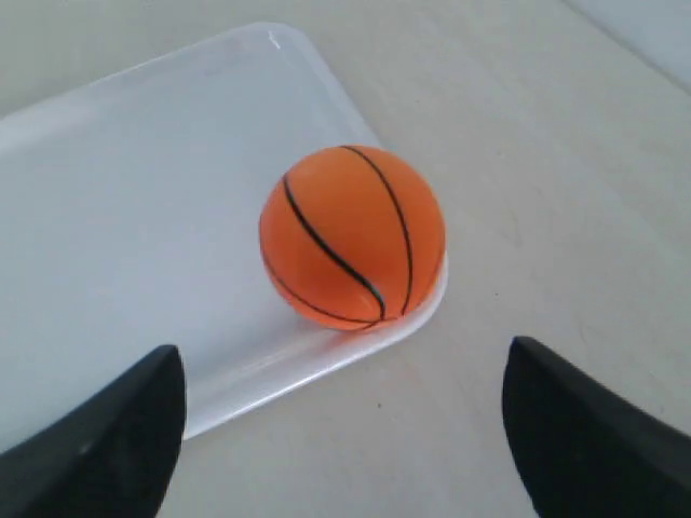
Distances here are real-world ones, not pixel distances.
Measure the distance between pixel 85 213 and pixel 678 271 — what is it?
0.778 feet

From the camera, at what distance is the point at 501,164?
23.0 centimetres

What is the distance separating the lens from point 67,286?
211mm

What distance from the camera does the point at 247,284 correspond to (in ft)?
0.67

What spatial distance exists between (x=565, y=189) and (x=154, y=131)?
0.620 ft

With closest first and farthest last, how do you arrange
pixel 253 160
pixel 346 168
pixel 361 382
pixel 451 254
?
pixel 346 168
pixel 361 382
pixel 451 254
pixel 253 160

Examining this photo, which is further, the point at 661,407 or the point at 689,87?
the point at 689,87

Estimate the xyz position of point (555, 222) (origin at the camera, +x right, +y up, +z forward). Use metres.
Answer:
(0.083, 0.006, 0.211)

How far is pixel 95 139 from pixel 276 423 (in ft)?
0.55

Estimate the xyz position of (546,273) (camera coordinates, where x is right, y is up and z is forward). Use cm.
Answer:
(7.5, -1.4, 19.8)

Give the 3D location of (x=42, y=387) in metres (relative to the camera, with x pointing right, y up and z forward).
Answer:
(-0.105, -0.053, 0.188)

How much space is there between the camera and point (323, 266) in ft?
0.48

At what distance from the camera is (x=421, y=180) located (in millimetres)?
166

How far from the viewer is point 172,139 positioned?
254 mm

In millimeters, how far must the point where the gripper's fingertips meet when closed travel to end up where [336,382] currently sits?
63

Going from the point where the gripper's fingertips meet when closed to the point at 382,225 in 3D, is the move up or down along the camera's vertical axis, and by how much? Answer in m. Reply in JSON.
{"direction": "up", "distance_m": 0.035}

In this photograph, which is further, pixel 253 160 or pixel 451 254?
pixel 253 160

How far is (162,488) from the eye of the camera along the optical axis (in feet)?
0.35

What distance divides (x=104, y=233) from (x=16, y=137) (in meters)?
0.09

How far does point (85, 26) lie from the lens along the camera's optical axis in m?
0.32

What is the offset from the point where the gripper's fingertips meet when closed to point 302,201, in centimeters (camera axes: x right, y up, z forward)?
(-1.1, 4.2, 3.2)

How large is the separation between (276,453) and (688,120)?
0.722ft

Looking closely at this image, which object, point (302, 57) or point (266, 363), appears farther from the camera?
point (302, 57)

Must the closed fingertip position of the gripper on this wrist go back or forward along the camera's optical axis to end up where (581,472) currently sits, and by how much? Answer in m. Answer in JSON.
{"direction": "back", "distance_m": 0.037}

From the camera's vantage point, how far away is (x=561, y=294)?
7.60 inches

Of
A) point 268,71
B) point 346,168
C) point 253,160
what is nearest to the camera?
point 346,168

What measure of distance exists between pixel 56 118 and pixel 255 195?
121 mm
